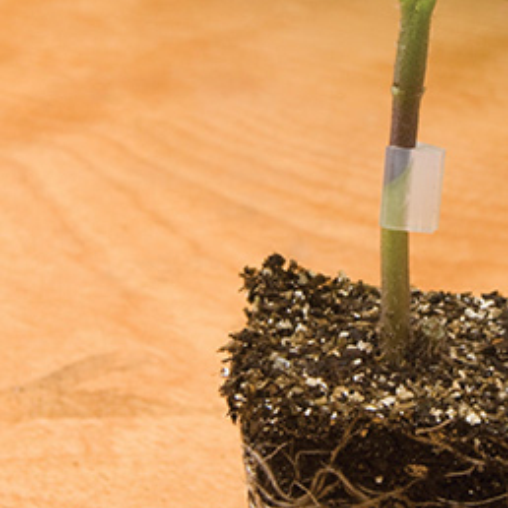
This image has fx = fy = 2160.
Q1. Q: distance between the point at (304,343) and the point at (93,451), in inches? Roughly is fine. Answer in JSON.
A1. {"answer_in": 3}

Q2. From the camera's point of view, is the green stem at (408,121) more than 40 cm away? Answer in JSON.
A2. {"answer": false}

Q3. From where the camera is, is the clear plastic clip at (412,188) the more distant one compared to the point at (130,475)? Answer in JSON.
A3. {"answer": false}

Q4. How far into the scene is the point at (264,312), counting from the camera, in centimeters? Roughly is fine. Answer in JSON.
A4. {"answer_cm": 32}

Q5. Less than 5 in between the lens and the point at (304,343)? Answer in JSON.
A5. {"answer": false}

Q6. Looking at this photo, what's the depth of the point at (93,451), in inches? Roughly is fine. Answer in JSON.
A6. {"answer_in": 15}

